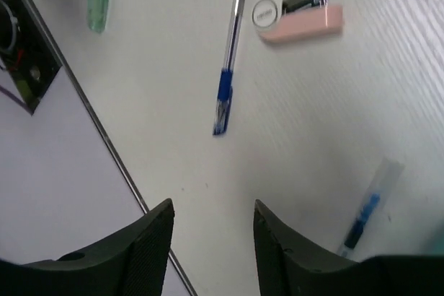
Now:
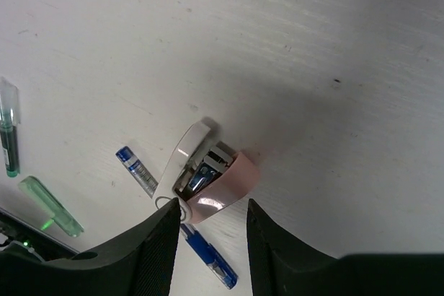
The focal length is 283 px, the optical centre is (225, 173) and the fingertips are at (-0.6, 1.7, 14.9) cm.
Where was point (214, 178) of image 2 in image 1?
[315, 4]
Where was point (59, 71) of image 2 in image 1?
out of view
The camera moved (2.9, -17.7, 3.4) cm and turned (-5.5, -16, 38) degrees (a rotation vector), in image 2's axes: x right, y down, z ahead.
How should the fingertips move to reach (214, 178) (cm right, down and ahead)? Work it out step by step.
Match in image 1: (315, 4)
Lens distortion: small
Corrected for the turn = (315, 4) rotated by (5.5, 16, -38) degrees = (256, -99)
Parallax in y = -99 - 178 = -277 px
Pixels from centre = -99 - 173 = -272 px
Depth = (focal length * move down - pixels from centre * move ahead) / parallax = (283 * (-17.7) - (-272) * 3.4) / (-277) = (-5009.1 - (-924.8)) / (-277) = -4084.3 / (-277) = 14.7 cm
Right of the camera = (x - centre x) * depth / focal length = (214 - 225) * 14.7 / 283 = -0.6 cm
Down from the camera = (y - centre y) * depth / focal length = (178 - 173) * 14.7 / 283 = 0.3 cm
From the fingertips = (right, down, depth) - fingertips = (-0.6, 0.3, 14.7) - (-0.6, 1.7, 14.9) = (0.0, -1.4, -0.2) cm
Between the fingers? maybe
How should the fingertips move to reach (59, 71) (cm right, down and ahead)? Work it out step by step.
Match in image 1: out of view, so can't triangulate
Estimated depth ~ 17.1 cm
Right of the camera ~ -10.1 cm
Down from the camera ~ -6.3 cm
From the fingertips = (right, down, depth) - fingertips = (-10.1, -6.3, 17.1) - (-0.6, 1.7, 14.9) = (-9.5, -8.0, 2.2) cm
Between the fingers? no
